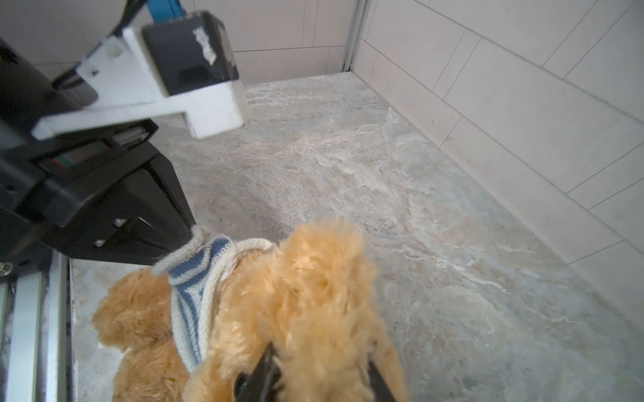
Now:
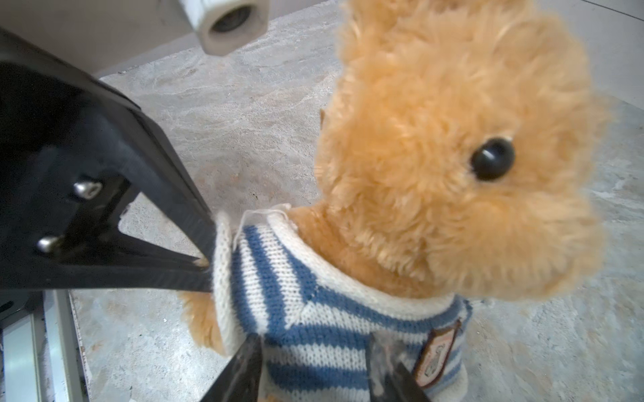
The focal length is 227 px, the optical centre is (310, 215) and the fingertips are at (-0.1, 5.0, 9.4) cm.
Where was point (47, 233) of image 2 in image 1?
[100, 238]
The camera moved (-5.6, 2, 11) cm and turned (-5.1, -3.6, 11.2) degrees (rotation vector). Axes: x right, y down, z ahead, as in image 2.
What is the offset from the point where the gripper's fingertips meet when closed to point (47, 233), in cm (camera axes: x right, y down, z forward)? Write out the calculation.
In image 1: (100, 238)
Lens distortion: small
Corrected for the turn = (100, 238) rotated by (5.1, 3.6, -11.2) degrees = (133, 254)
Parallax in x = 133 - 47 = 86 px
Pixels from centre = 133 - 310 = -177 px
Depth = (focal length * move right - pixels from centre * move ahead) / parallax = (227 * (-5.6) - (-177) * 11) / 86 = (-1271.2 - (-1947)) / 86 = 675.8 / 86 = 7.9 cm
Right of the camera = (x - centre x) * depth / focal length = (47 - 310) * 7.9 / 227 = -9.2 cm
Down from the camera = (y - centre y) * depth / focal length = (233 - 215) * 7.9 / 227 = 0.6 cm
From the fingertips = (right, down, depth) - fingertips = (-9.2, 0.6, 7.9) - (-0.1, 5.0, 9.4) = (-9.1, -4.4, -1.5) cm
Is that point where the fingertips would close? no
